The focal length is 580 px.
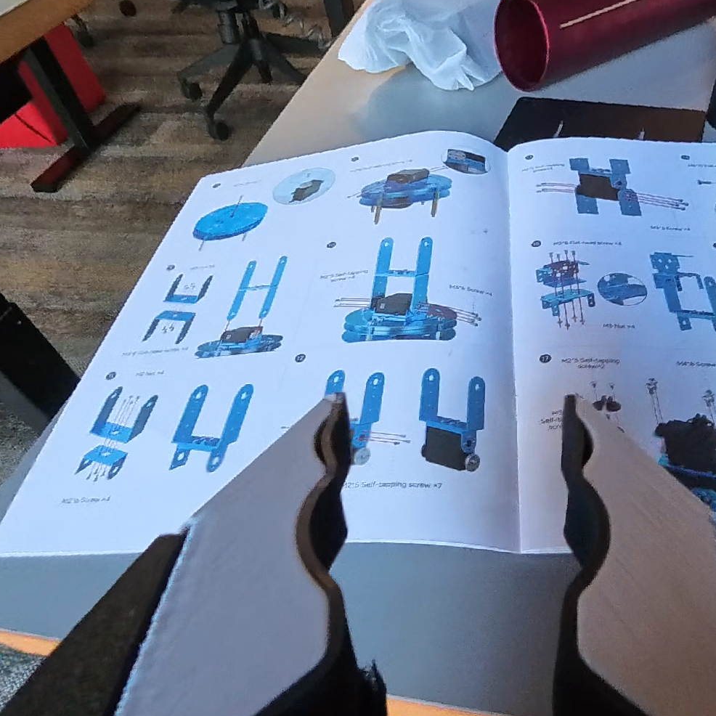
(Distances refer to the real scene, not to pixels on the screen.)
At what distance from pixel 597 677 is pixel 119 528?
219mm

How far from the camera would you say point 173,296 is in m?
0.348

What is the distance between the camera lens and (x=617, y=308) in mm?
270

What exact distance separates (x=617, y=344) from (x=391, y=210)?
0.152m

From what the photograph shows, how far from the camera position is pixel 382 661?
7.13 inches

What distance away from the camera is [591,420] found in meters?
0.115

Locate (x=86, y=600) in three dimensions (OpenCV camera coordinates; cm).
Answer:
(-9.6, 9.0, 22.4)

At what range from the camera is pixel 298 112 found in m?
0.484

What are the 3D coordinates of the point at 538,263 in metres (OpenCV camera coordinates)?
(0.097, -0.048, 0.303)

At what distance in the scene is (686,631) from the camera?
64 millimetres

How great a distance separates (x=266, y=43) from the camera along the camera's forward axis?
2333 millimetres

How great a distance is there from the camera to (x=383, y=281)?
304 millimetres

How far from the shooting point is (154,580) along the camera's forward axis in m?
0.085

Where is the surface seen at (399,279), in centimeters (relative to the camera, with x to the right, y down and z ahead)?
(2.5, -3.6, 30.2)
